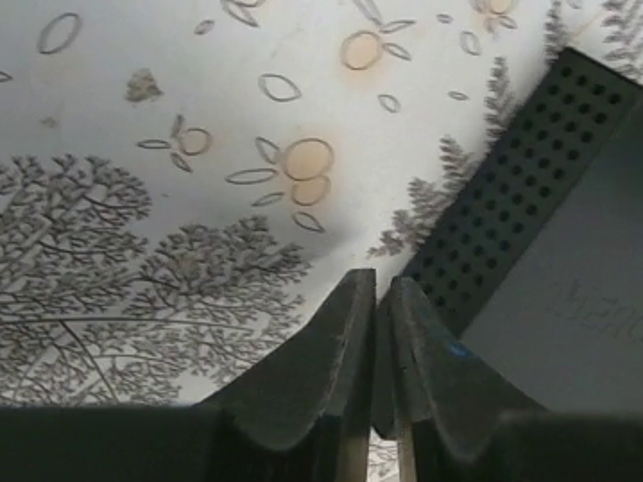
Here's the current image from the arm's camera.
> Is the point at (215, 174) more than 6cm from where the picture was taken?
yep
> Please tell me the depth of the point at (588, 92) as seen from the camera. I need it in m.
The point at (588, 92) sits about 0.149m away.
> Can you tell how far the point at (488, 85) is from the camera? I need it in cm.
It's about 15.3cm away.
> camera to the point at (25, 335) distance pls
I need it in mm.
133mm or so.
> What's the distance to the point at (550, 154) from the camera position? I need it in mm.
About 153mm.
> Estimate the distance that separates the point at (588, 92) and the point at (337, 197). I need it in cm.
Roughly 6.0cm in a straight line.
